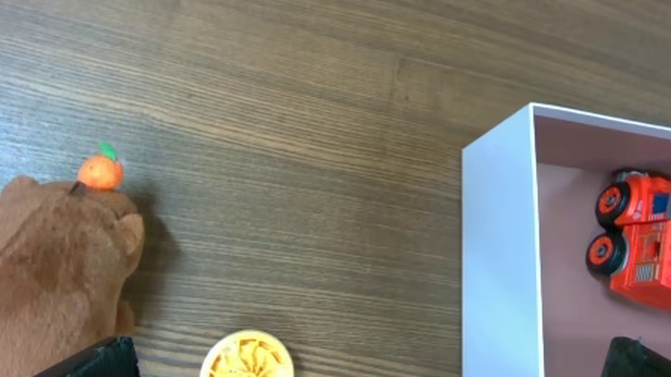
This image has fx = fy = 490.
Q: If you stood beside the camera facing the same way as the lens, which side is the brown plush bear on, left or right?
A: left
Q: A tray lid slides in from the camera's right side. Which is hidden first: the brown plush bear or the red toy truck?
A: the red toy truck
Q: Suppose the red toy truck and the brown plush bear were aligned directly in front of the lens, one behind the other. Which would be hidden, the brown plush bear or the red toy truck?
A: the red toy truck
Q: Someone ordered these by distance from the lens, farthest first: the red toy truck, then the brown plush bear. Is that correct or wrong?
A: correct
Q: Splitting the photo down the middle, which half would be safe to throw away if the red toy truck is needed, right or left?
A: left
